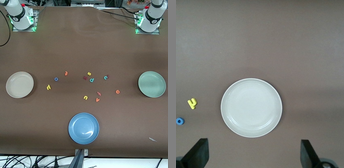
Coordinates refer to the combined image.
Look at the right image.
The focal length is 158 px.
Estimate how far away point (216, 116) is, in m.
0.540
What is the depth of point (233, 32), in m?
0.498
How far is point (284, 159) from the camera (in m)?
0.562
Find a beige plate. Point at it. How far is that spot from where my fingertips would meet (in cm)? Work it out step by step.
Where the fingertips would meet: at (256, 142), depth ~ 16.4 cm
Beige plate: at (252, 107), depth ~ 53.0 cm
Ahead = object depth - fingertip depth = 53.0 - 16.4 = 36.6 cm
Right of the fingertips ~ -3.7 cm
Down from the fingertips ~ 1.3 cm
Total distance = sqrt(ahead**2 + right**2 + down**2) = sqrt(36.6**2 + (-3.7)**2 + 1.3**2) = 36.8 cm
